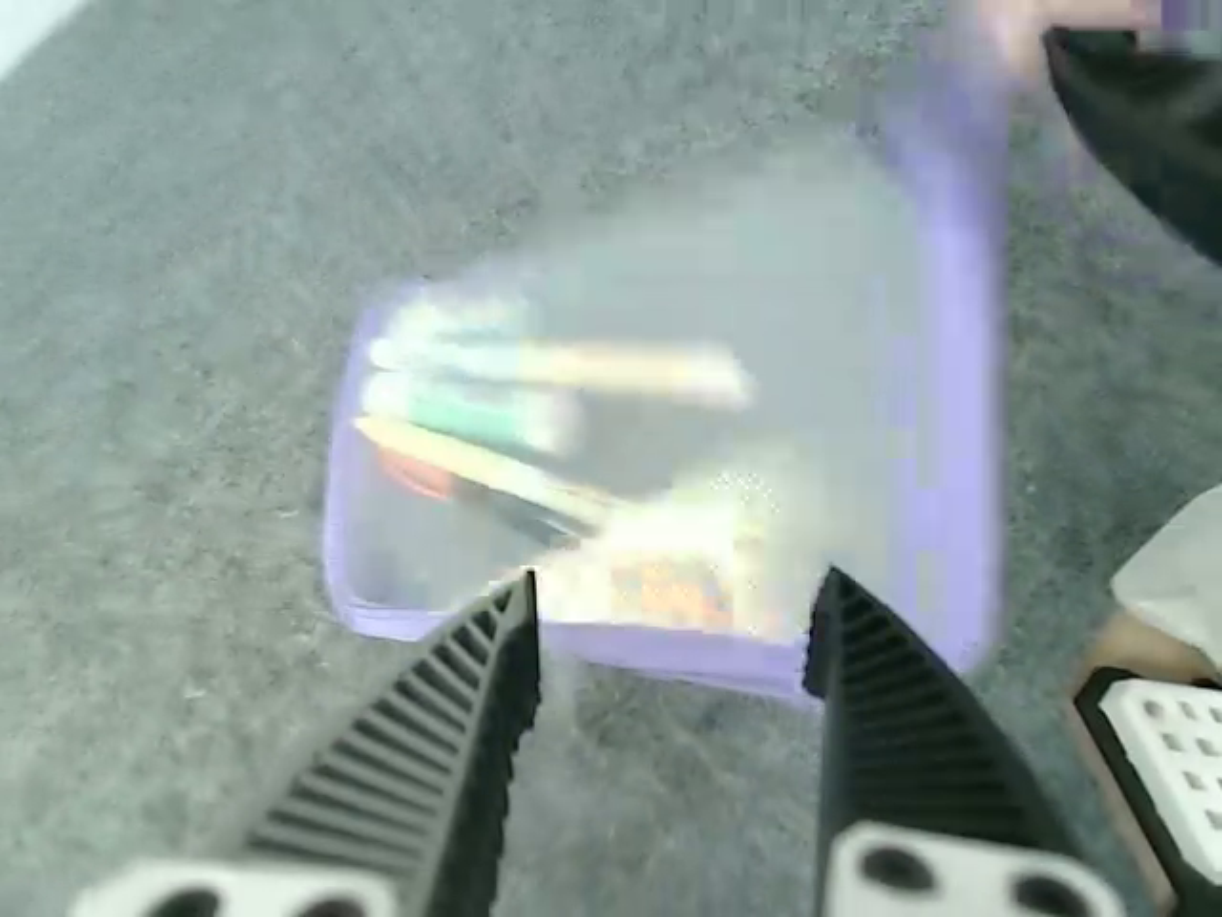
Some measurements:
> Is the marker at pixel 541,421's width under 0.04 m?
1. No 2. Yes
2
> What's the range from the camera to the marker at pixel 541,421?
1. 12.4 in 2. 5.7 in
1
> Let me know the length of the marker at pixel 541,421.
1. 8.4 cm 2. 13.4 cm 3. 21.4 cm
1
